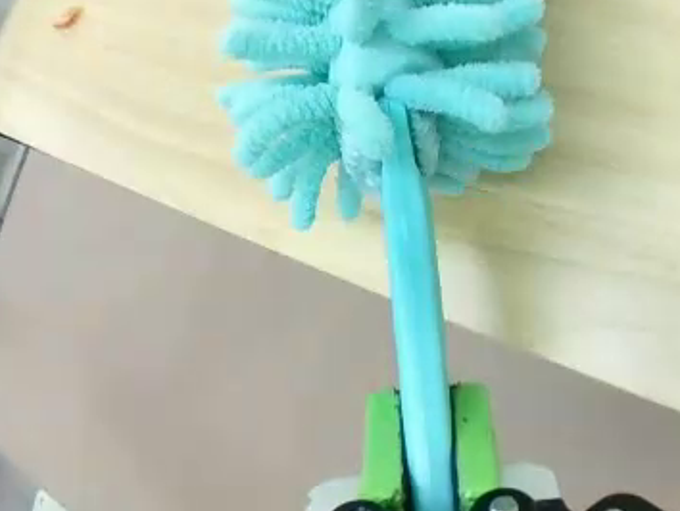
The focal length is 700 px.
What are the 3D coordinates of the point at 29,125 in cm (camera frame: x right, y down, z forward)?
(-15.5, -6.2, 31.8)

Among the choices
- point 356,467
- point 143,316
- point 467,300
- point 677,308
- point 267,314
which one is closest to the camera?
point 677,308

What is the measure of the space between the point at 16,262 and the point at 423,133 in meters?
0.80

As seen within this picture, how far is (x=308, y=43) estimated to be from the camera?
0.480ft

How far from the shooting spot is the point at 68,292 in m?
0.77

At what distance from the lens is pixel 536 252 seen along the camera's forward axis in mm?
200

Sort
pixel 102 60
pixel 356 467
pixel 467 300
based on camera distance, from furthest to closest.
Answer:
pixel 356 467
pixel 102 60
pixel 467 300

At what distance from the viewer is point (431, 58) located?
14.1 cm

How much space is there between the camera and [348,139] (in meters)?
0.14

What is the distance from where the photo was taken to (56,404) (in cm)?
75.0

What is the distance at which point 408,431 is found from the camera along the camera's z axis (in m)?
0.12

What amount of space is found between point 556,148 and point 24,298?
0.76 meters

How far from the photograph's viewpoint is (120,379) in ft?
2.33

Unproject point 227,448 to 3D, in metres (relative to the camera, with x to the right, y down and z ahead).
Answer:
(-0.109, 0.183, 0.639)

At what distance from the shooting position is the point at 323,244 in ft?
0.74

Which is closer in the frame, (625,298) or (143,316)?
(625,298)

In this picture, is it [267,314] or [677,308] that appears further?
[267,314]

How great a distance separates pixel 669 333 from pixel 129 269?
2.082 feet

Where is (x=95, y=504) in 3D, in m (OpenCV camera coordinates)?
(-0.275, 0.275, 0.706)

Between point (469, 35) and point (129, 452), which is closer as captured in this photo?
point (469, 35)

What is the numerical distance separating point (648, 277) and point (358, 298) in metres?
0.43

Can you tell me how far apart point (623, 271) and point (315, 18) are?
11.2 cm

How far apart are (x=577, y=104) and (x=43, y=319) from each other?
0.73m
